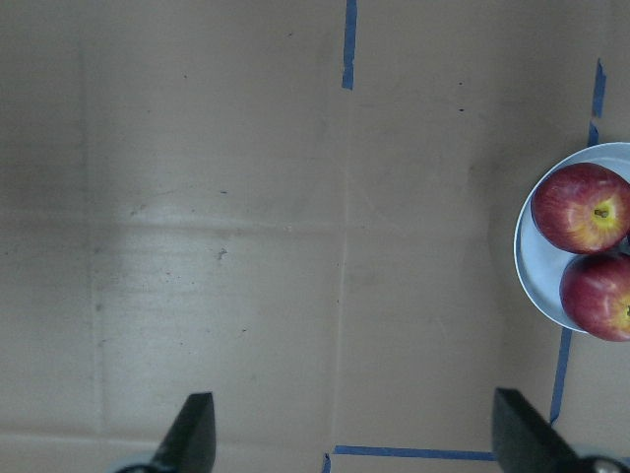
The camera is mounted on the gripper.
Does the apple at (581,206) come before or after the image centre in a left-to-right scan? after
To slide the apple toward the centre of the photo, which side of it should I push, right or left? right
